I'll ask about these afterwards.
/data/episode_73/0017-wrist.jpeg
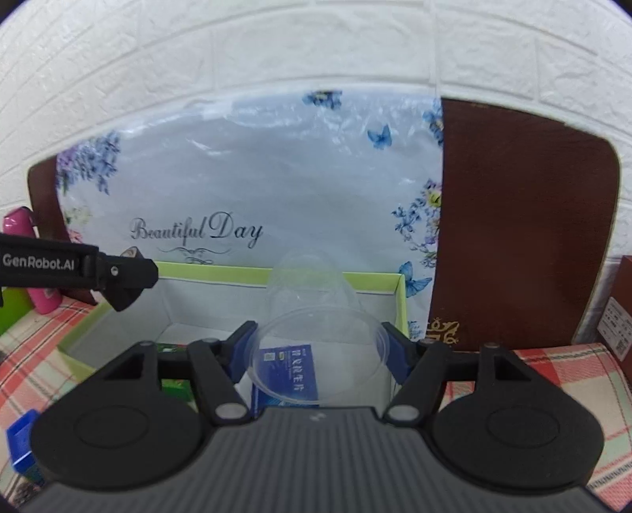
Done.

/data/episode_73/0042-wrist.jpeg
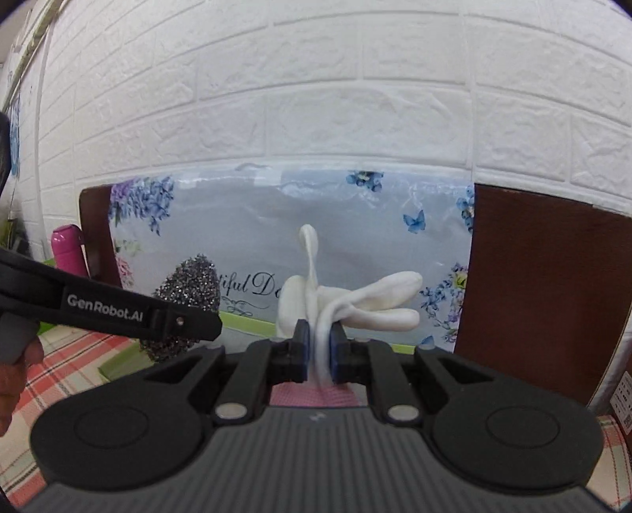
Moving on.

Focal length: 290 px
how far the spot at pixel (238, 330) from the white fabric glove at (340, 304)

approx. 22.1 centimeters

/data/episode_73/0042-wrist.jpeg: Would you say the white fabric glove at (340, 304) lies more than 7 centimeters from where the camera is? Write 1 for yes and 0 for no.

1

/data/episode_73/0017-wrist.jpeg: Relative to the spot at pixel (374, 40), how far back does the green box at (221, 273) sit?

approx. 9.0 centimeters

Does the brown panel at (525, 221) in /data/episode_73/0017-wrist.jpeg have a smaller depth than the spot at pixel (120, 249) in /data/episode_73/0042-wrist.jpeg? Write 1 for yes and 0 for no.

1

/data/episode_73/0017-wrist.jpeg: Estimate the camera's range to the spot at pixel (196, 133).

approx. 23.6 centimeters

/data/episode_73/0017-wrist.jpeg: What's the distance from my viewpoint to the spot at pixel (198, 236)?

approx. 27.9 centimeters

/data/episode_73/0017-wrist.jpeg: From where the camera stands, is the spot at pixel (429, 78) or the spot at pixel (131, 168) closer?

the spot at pixel (429, 78)

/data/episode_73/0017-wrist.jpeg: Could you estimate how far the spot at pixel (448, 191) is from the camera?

approx. 21.8 centimeters

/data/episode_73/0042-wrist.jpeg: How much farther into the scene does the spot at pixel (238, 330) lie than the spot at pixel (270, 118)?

approx. 5.0 centimeters

